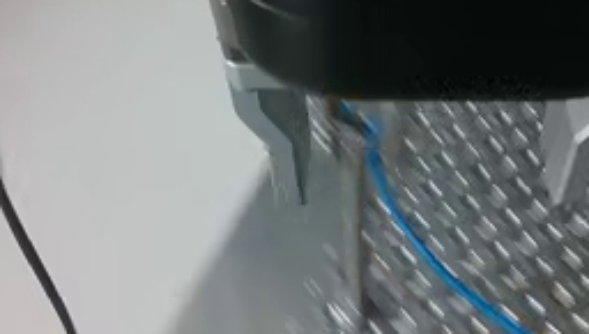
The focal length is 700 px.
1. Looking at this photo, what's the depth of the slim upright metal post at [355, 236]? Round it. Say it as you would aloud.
twenty-six centimetres
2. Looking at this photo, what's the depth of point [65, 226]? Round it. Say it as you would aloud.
thirty-five centimetres
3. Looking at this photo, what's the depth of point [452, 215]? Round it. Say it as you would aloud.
thirty-three centimetres
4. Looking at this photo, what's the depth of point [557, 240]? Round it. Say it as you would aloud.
thirty-two centimetres
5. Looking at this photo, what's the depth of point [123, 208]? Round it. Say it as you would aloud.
thirty-six centimetres
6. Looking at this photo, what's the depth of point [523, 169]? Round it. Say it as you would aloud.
thirty-four centimetres
